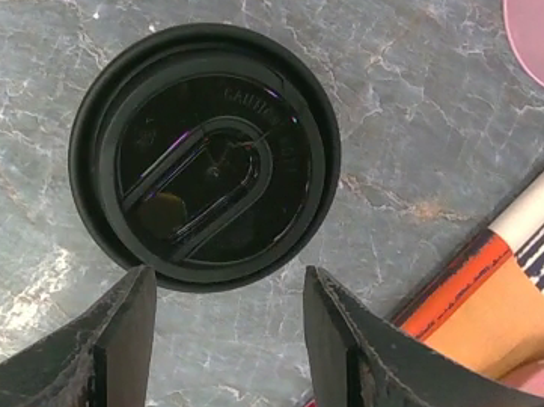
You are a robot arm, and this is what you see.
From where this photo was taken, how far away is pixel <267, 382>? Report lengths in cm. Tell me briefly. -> Along the camera's viewing axis, pixel <267, 382> is 32.1 cm out.
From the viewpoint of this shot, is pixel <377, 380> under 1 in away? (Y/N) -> N
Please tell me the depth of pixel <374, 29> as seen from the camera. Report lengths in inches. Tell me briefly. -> From where the picture was taken, pixel <374, 29> is about 11.4 in away.
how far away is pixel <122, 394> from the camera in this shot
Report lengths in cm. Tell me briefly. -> The camera is separated from pixel <122, 394> by 10.5 cm.
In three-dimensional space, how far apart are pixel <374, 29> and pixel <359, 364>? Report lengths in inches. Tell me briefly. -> The segment joining pixel <374, 29> and pixel <359, 364> has a length of 9.1 in.
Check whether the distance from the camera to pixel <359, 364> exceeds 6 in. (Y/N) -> N
